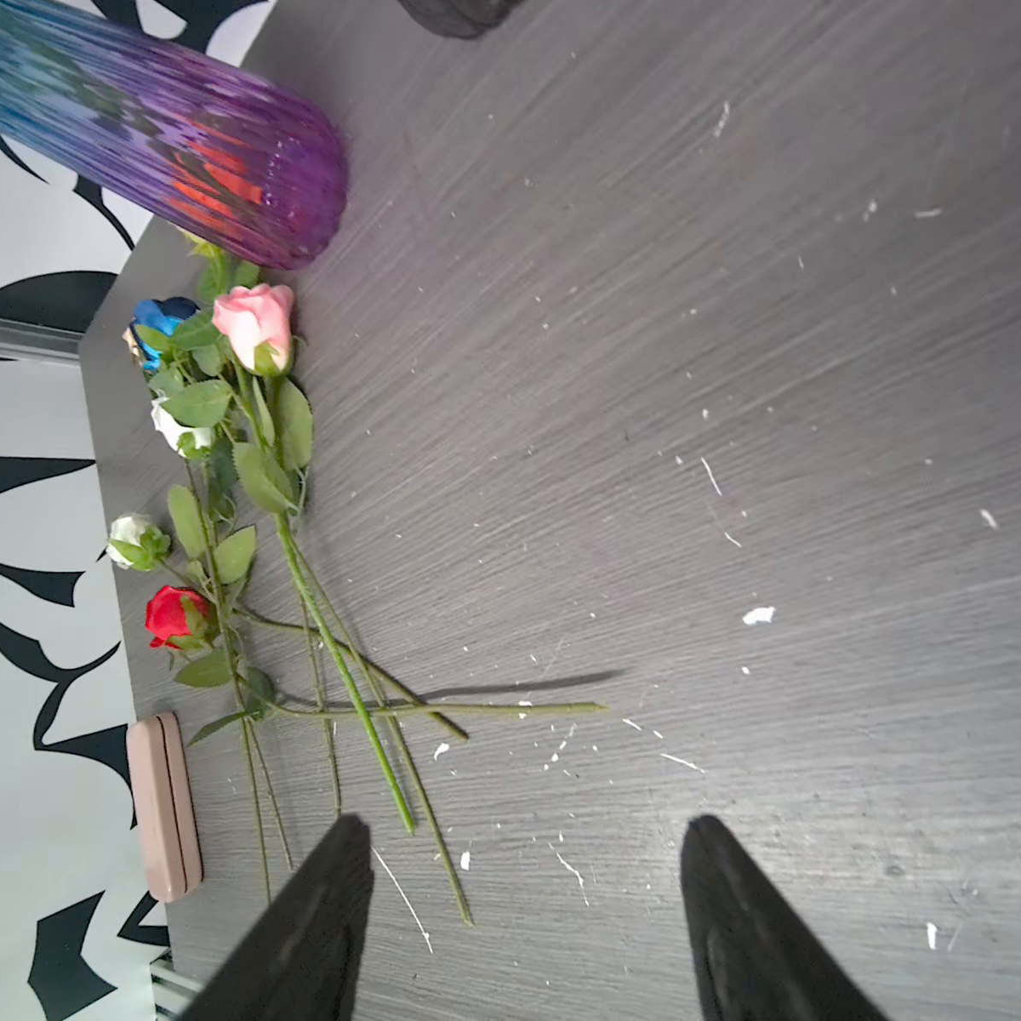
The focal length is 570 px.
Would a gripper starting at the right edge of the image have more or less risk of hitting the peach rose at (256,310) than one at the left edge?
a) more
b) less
b)
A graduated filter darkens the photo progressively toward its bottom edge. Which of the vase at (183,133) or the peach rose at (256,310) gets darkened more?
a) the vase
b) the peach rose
b)
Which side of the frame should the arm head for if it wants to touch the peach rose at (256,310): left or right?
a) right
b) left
b)
